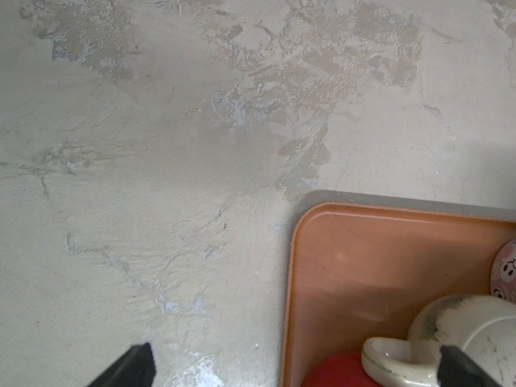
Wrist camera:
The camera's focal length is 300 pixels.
In end-effector coordinates, the vertical delta from the gripper's pointing axis to the cream mug near [513, 346] is 8.1 centimeters down.
The orange tray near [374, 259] is located 18.2 centimeters from the end effector's fingertips.
The left/right gap between the gripper fingers and the cream mug near [513, 346] measures 12.8 centimeters right.
In the gripper's forward direction, the gap from the tips to the cream mug near [513, 346] measures 5.0 centimeters.
